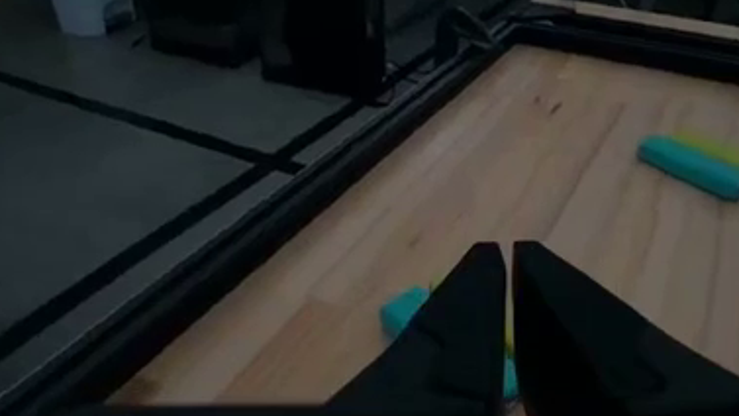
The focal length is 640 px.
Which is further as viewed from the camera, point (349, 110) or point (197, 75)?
point (197, 75)

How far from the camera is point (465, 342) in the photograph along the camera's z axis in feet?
0.229

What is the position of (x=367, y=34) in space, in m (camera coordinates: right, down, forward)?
(-0.004, -0.663, 2.402)

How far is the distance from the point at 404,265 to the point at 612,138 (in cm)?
21.5

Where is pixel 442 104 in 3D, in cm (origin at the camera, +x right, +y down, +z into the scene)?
(6.0, -8.5, 51.6)

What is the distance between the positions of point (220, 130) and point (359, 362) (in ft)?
6.872

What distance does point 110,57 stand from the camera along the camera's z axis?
2.898 m

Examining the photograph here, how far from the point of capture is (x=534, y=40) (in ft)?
2.067

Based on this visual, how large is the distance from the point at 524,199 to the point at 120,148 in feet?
6.678

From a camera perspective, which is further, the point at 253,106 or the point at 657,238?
the point at 253,106

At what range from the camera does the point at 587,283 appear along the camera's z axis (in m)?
0.085

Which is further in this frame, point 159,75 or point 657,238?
point 159,75

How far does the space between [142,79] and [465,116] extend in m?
2.438

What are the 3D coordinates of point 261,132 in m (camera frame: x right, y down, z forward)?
(-0.371, -0.268, 2.279)

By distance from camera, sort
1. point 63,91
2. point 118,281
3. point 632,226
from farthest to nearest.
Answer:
point 63,91
point 118,281
point 632,226

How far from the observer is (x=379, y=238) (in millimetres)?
377

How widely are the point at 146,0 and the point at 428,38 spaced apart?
1.289 metres

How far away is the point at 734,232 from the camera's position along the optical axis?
0.363 meters

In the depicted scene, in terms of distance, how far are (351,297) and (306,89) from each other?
2.319 m

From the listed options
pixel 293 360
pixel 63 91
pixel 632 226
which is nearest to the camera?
pixel 293 360

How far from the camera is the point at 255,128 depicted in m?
2.309

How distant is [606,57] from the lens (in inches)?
23.52

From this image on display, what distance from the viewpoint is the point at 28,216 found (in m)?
1.899
